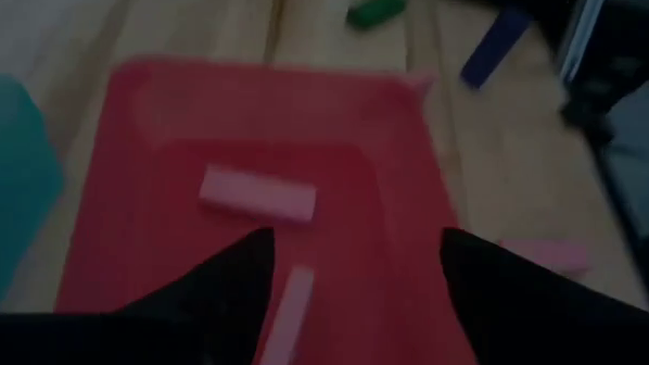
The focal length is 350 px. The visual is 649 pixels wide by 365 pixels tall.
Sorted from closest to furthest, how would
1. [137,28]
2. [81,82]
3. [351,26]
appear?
[81,82] < [137,28] < [351,26]

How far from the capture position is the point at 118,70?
0.198m

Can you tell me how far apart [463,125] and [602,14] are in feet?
1.231

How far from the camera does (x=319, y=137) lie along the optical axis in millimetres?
282

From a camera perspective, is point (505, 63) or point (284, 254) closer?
point (284, 254)

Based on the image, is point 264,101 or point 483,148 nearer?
point 264,101

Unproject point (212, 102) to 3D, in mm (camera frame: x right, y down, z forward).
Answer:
(-76, -54, 238)

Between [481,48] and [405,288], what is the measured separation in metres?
0.251

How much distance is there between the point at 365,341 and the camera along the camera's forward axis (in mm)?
216

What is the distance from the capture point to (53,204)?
0.220 metres

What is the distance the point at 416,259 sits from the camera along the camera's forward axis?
0.822 feet

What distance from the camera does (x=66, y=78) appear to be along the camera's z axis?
0.270m

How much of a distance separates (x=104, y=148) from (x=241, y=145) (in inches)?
3.85

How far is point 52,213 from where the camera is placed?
217 millimetres

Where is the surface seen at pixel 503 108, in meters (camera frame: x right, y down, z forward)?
(0.185, -0.077, 0.362)

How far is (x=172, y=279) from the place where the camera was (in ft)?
0.688

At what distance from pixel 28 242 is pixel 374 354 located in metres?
0.215

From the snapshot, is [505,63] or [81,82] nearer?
[81,82]

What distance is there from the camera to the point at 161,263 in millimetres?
213

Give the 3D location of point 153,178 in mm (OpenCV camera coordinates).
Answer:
(-117, -3, 240)

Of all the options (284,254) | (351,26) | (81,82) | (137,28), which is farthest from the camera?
(351,26)

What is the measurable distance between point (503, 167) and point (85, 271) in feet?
1.046

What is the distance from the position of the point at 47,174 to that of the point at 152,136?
2.55 inches
